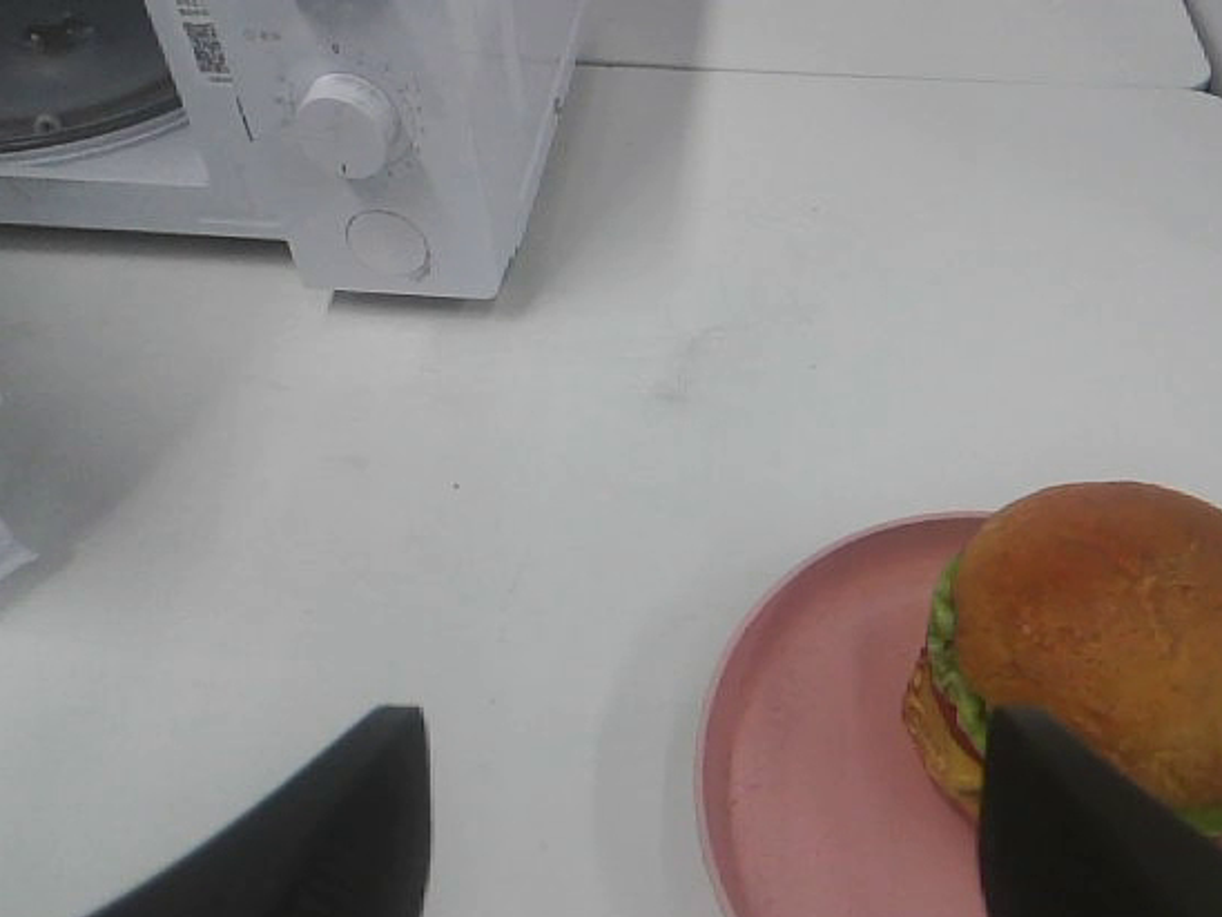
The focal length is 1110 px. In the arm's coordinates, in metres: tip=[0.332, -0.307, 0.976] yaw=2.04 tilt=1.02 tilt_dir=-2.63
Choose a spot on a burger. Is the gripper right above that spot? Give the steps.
Burger: at (1133, 636)
Going straight down, the gripper lands: below the image
Error right in the image ≈ 0.104 m
Error up in the image ≈ 0.095 m
Image right, in the arm's axes = (cos(yaw), sin(yaw)) = (cos(2.04), sin(2.04)) = (-0.452, 0.892)
Image up, in the arm's axes = (-sin(yaw), cos(yaw)) = (-0.892, -0.452)
Move = error right · image right + error up · image up = 0.104 · (-0.452, 0.892) + 0.095 · (-0.892, -0.452) = (-0.132, 0.050) m
Goal = tip + move = (0.332, -0.307) + (-0.132, 0.050) = (0.200, -0.257) m
Length of the move = √((-0.132)² + 0.050²) = 0.141 m
Lined up (within 0.02 m)? 0.141 ≥ 0.02, so no
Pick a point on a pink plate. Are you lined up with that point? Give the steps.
Pink plate: at (821, 848)
Going straight down, the gripper lands: below the image
Error right in the image ≈ 0.027 m
Error up in the image ≈ 0.074 m
Image right, in the arm's axes = (cos(yaw), sin(yaw)) = (cos(2.04), sin(2.04)) = (-0.452, 0.892)
Image up, in the arm's axes = (-sin(yaw), cos(yaw)) = (-0.892, -0.452)
Move = error right · image right + error up · image up = 0.027 · (-0.452, 0.892) + 0.074 · (-0.892, -0.452) = (-0.078, -0.009) m
Goal = tip + move = (0.332, -0.307) + (-0.078, -0.009) = (0.254, -0.316) m
Length of the move = √((-0.078)² + (-0.009)²) = 0.079 m
Lined up (within 0.02 m)? 0.079 ≥ 0.02, so no
